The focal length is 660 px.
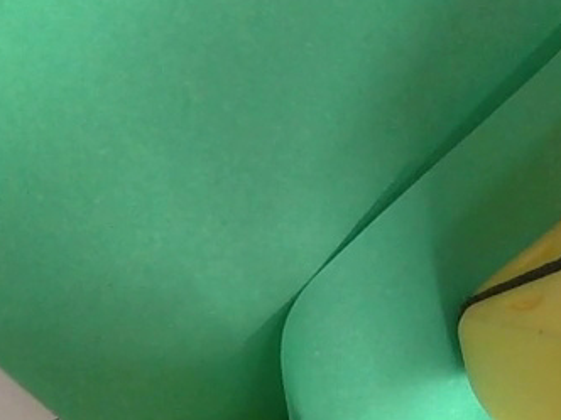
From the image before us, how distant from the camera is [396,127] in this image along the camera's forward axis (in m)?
0.092

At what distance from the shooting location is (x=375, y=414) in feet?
0.312

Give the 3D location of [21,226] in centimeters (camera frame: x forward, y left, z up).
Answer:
(7.8, 3.1, -0.2)

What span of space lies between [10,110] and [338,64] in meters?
0.041

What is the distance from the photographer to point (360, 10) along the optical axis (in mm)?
88

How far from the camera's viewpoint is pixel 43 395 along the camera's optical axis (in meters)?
0.082

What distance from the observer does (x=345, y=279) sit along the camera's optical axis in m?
0.091

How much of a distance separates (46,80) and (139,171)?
1.5 centimetres

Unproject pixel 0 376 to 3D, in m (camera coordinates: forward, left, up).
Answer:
(0.080, 0.034, -0.021)

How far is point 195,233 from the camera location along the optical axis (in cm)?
8.5

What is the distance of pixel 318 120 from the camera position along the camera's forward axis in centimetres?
8.8

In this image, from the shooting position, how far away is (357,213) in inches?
3.59

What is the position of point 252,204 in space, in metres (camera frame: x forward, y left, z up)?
(0.087, 0.004, 0.001)

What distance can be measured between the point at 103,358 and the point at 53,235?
17 mm

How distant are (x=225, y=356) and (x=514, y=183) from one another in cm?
4.9

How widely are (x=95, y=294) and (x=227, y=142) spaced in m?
0.025

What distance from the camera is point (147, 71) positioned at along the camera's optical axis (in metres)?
0.081

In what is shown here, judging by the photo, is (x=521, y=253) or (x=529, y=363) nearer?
(x=529, y=363)

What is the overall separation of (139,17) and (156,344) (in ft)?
0.135

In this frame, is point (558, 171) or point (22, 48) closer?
point (22, 48)
